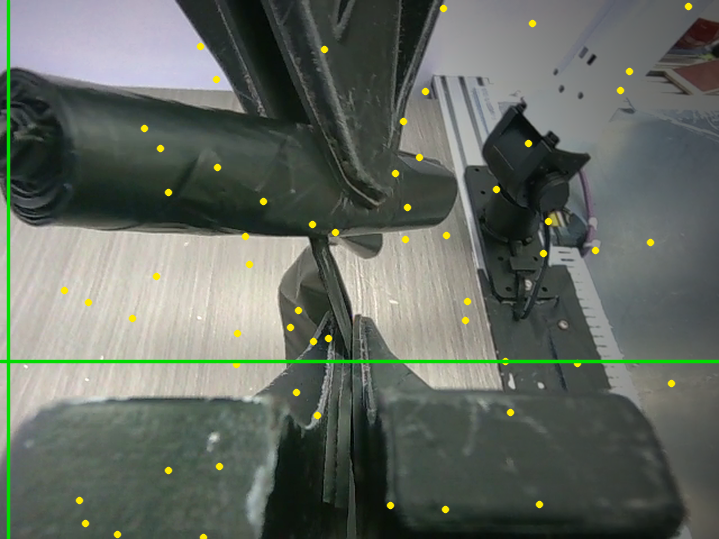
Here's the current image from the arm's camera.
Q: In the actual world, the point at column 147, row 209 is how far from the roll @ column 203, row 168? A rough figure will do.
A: 11 millimetres.
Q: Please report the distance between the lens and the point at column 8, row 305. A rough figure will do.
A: 423 millimetres.
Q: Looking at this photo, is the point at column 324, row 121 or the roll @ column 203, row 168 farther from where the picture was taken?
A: The point at column 324, row 121.
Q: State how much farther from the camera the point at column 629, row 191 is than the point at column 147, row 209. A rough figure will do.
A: 504 millimetres.
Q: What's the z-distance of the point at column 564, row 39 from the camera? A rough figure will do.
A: 651 millimetres.
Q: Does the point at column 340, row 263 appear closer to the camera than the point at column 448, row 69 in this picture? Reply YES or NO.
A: YES.
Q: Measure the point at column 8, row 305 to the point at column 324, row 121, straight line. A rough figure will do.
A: 472 millimetres.
